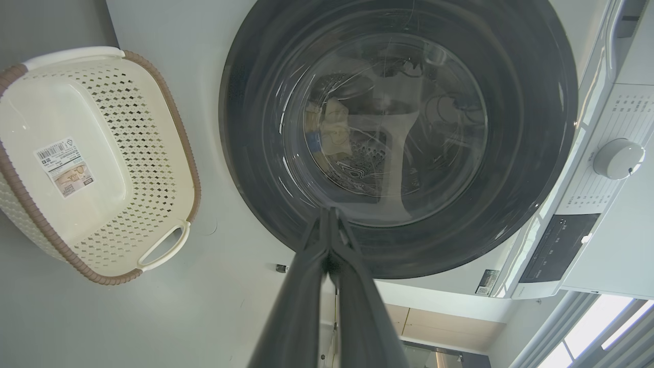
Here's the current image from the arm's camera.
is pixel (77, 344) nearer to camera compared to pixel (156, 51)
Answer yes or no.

No.

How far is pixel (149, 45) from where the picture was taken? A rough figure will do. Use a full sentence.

Pixel (149, 45) appears at a camera distance of 359 mm.

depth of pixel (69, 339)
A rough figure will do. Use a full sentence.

The z-distance from the camera to pixel (69, 339) is 414 mm.

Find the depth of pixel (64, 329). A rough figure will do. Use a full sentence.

Pixel (64, 329) sits 406 mm from the camera.

